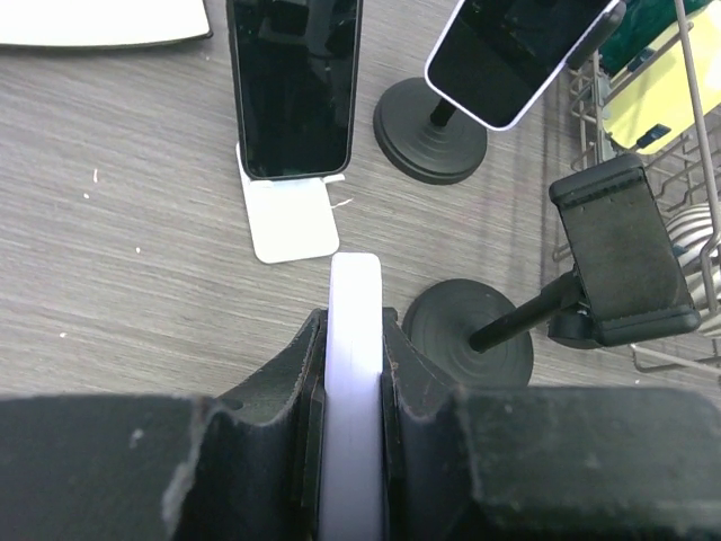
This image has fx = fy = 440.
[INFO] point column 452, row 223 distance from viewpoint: 39.6 cm.
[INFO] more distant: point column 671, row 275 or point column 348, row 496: Point column 671, row 275.
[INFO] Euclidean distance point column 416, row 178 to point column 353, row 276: 29.9 cm.
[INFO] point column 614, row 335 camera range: 16.9 cm.
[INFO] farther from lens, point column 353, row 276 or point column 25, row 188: Point column 25, row 188.
